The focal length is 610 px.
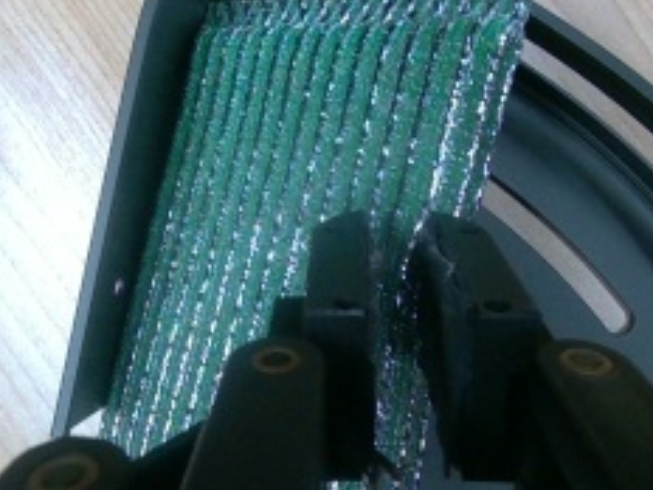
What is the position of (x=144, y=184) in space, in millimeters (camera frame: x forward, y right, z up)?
(138, -41, 14)

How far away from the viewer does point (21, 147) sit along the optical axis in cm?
17.4

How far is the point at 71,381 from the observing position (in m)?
0.134

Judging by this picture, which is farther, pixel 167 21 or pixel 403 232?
pixel 167 21

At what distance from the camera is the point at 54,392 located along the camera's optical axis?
171 millimetres

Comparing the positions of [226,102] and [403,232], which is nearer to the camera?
[403,232]

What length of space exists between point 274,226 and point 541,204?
82 mm

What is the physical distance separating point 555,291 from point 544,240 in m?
0.014

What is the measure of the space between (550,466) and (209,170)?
0.317 feet

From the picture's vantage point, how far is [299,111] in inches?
4.83

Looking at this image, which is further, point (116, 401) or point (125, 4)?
point (125, 4)

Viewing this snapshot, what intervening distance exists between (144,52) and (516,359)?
10.0 centimetres

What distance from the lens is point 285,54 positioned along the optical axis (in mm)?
127

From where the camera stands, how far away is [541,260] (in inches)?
6.53

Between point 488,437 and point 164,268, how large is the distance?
9.0 cm

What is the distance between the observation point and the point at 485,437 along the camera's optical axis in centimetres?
7.8

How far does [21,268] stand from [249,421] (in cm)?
13.6

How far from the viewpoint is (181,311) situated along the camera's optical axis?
138 mm

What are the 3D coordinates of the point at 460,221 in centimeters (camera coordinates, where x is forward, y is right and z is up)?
(9.7, 2.1, 0.4)

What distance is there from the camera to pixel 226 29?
0.472 feet

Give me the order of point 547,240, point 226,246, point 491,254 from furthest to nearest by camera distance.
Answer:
point 547,240
point 226,246
point 491,254

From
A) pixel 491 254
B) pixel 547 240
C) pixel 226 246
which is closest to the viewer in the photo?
pixel 491 254

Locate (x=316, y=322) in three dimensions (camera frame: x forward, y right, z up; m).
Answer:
(0.077, -0.001, -0.010)
